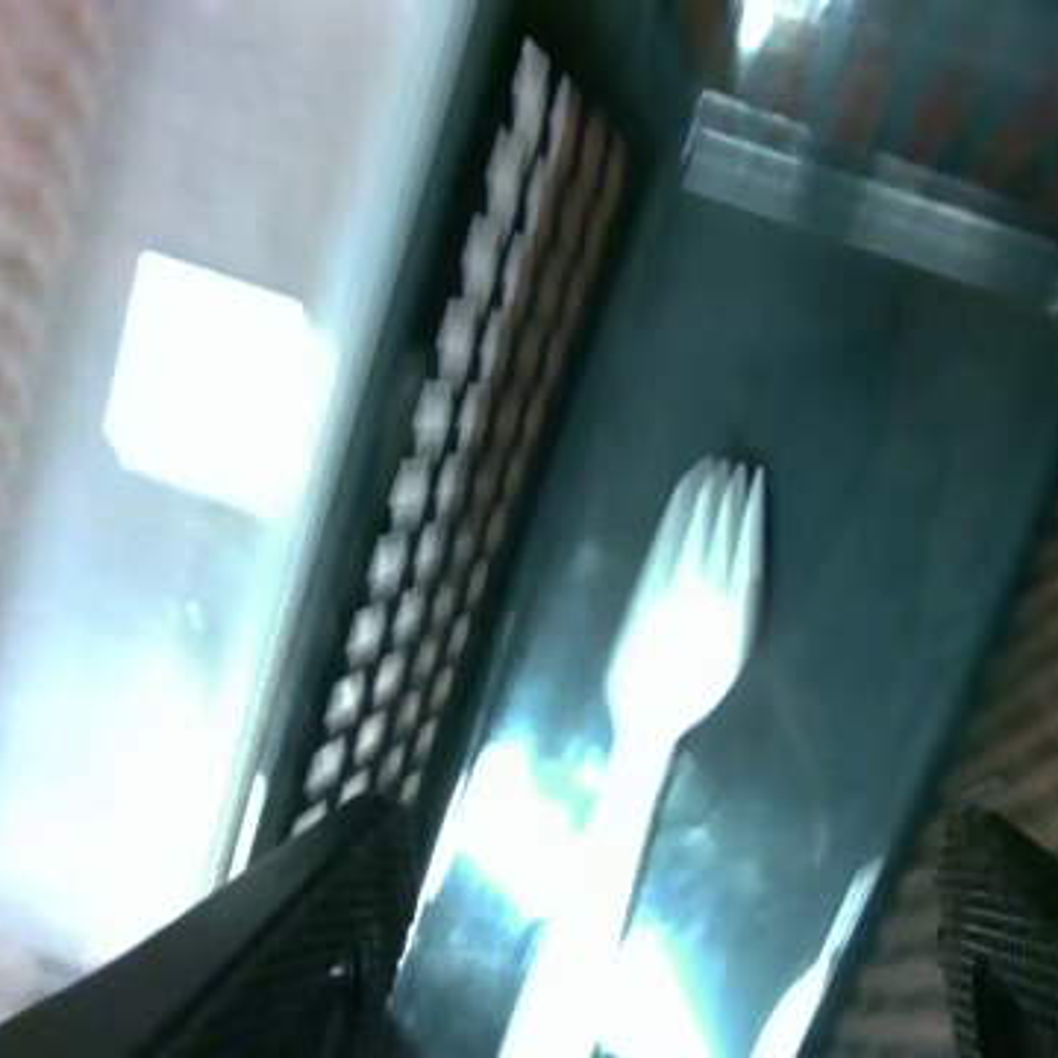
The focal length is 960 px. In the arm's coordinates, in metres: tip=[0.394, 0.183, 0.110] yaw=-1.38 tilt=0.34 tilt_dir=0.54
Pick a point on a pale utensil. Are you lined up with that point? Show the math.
Pale utensil: pixel (683, 648)
Spot straight below the gripper: (735, 632)
Gap right in the picture ~ -0.011 m
Gap up in the picture ~ -0.003 m
Picture right, in the arm's axes = (cos(yaw), sin(yaw)) = (cos(-1.38), sin(-1.38)) = (0.190, -0.982)
Picture up, in the arm's axes = (-sin(yaw), cos(yaw)) = (0.982, 0.190)
Move = gap right * picture right + gap up * picture up = -0.011 * (0.190, -0.982) + (-0.003) * (0.982, 0.190) = (-0.005, 0.010) m
Goal = tip + move = (0.394, 0.183) + (-0.005, 0.010) = (0.389, 0.193) m
Length of the move = sqrt((-0.005)**2 + 0.010**2) = 0.011 m
Lined up (within 0.02 m)? 0.011 < 0.02, so yes
